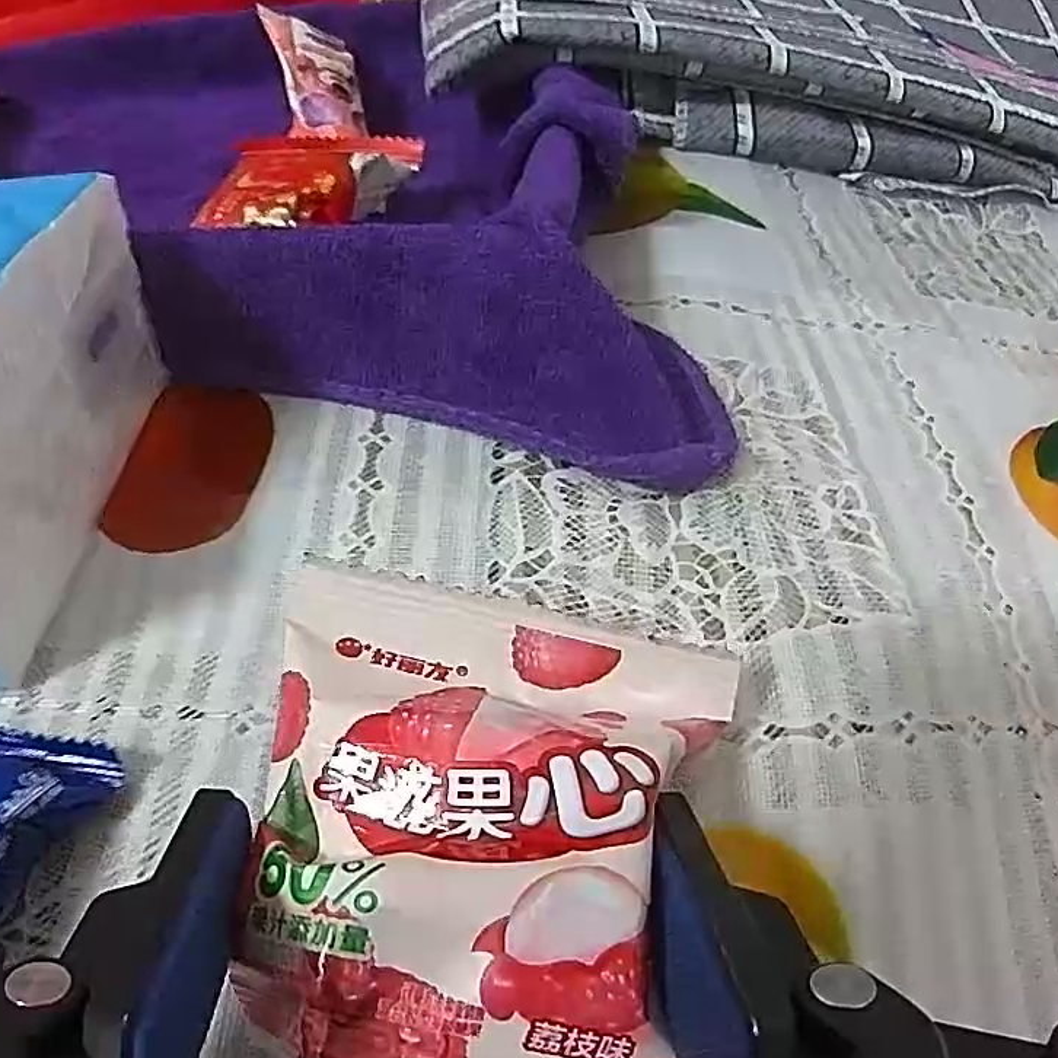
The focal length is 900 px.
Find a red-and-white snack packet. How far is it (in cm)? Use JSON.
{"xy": [442, 929], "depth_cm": 9.8}
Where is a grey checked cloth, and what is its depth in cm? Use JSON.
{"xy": [783, 2], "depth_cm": 26.1}
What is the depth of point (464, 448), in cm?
17.8
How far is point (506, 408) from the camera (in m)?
0.176
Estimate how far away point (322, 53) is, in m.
0.266
